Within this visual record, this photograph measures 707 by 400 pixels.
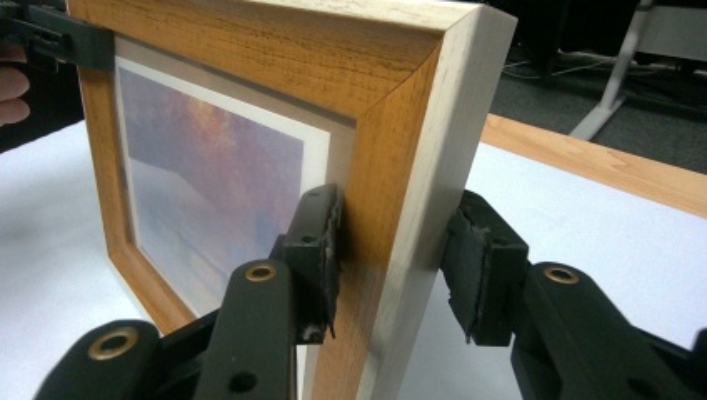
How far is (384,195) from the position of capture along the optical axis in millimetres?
85

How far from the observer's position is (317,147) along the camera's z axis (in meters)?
0.11

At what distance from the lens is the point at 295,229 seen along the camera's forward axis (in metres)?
0.08

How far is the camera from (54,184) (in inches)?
15.15

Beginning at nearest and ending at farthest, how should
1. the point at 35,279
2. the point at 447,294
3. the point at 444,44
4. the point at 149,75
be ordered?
the point at 444,44 → the point at 149,75 → the point at 447,294 → the point at 35,279

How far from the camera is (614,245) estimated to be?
0.25 metres

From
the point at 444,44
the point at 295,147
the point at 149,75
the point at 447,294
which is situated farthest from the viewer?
the point at 447,294

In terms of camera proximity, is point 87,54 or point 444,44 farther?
point 87,54

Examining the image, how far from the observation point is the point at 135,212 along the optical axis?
245 mm

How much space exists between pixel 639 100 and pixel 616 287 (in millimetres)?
1657

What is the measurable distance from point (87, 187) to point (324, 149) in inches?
14.88

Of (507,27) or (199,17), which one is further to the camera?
(199,17)

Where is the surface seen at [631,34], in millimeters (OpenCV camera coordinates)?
(952, -567, 1231)

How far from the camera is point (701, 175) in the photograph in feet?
1.03

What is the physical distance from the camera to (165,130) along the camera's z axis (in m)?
0.19

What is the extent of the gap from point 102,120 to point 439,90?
242 millimetres

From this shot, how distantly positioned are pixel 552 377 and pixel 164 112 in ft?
0.66

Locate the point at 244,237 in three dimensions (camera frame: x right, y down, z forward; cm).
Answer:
(-5.1, 1.8, 17.0)

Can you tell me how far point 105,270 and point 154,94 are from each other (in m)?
0.17

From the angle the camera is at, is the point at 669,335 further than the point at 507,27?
Yes

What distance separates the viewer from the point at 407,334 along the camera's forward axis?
0.10 metres

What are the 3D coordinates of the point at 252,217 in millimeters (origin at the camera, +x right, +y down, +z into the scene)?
(-45, 8, 162)

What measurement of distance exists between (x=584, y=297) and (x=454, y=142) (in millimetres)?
38
